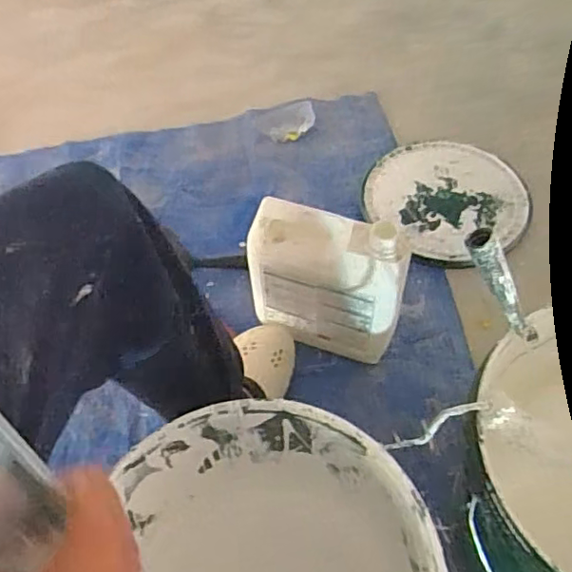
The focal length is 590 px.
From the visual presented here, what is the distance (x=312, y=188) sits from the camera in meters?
1.129

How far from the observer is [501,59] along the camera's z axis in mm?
1346

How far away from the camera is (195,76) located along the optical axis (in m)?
1.371

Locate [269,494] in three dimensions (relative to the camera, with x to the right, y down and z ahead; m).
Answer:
(-0.019, 0.242, 0.691)

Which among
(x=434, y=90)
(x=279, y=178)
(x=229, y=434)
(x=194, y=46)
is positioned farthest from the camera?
(x=194, y=46)

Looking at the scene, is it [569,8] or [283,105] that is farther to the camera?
[569,8]

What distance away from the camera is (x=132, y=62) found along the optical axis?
55.95 inches

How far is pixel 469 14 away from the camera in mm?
1444

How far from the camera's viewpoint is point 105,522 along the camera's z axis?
1.058 ft

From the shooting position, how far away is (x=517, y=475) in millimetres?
653

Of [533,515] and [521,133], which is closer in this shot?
[533,515]

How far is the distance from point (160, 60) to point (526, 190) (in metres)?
0.893

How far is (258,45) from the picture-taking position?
1.409m

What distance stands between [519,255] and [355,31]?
0.748 metres

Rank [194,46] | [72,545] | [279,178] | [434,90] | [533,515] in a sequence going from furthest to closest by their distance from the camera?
[194,46] → [434,90] → [279,178] → [533,515] → [72,545]

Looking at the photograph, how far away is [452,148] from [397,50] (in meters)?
0.351

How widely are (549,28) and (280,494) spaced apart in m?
1.344

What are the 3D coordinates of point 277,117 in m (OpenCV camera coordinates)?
(-0.017, -0.350, 1.235)

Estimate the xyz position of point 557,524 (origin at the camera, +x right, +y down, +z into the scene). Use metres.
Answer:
(0.296, 0.261, 0.648)

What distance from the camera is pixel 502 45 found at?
138.3 cm

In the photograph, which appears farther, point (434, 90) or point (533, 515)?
point (434, 90)

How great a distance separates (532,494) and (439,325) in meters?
0.336

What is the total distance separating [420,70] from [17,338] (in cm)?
115.6
